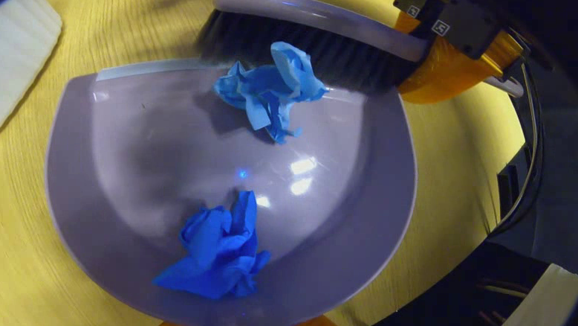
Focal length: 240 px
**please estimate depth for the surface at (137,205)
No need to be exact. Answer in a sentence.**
From where the picture was taken, the surface at (137,205) is about 12 centimetres away.

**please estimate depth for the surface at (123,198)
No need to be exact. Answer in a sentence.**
From where the picture was taken, the surface at (123,198) is about 12 centimetres away.

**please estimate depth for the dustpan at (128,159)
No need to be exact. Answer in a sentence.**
From where the picture was taken, the dustpan at (128,159) is about 12 centimetres away.

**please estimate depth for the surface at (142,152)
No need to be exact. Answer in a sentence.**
From where the picture was taken, the surface at (142,152) is about 12 centimetres away.

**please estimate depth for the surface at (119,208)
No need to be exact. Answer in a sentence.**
From where the picture was taken, the surface at (119,208) is about 11 centimetres away.

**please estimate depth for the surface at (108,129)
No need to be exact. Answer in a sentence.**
From where the picture was taken, the surface at (108,129) is about 12 centimetres away.

